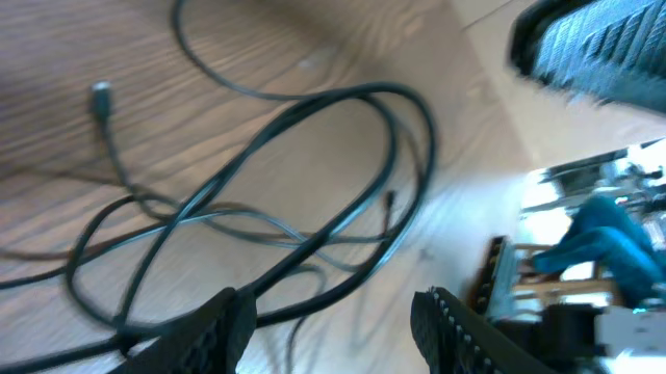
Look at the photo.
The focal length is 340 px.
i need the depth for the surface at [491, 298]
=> Around 51.4 cm
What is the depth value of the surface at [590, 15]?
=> Around 9.0 cm
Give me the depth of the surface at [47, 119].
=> Around 22.8 cm
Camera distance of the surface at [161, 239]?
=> Around 25.7 cm
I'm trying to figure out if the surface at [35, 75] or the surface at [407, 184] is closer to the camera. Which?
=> The surface at [35, 75]
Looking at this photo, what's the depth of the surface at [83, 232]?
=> Around 22.7 cm
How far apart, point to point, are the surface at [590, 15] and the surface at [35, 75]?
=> Around 30.9 cm
